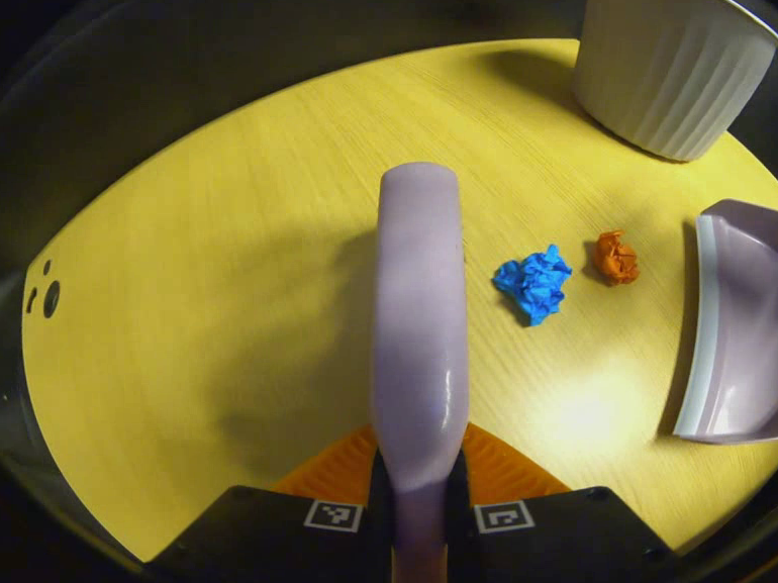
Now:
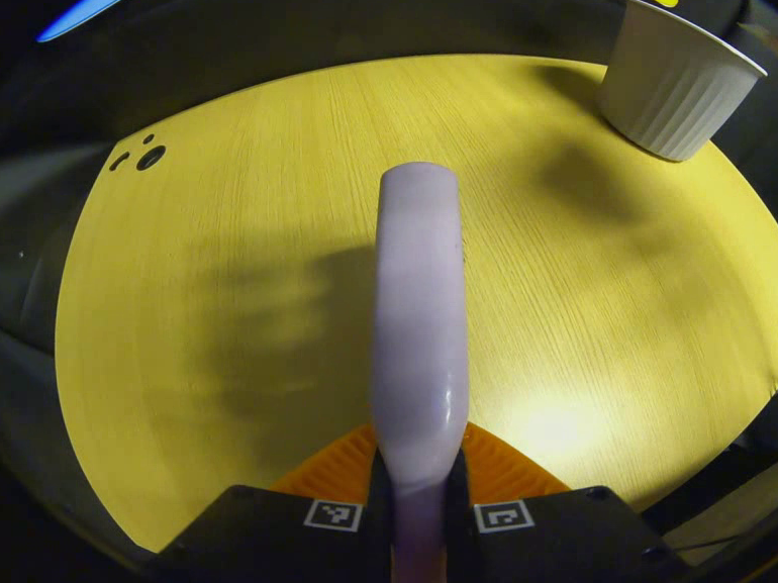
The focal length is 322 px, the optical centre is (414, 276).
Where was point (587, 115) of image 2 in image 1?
[564, 111]
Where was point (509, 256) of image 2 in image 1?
hidden
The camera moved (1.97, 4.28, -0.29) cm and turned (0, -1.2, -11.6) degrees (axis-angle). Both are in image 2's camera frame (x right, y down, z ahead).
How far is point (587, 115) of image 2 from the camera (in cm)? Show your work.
Match in image 1: (564, 111)
Lens distortion: too large to triangulate
Depth ~ 29.0 cm
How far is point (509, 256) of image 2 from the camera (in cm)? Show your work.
Match in image 1: hidden, so can't triangulate
Depth ~ 21.4 cm
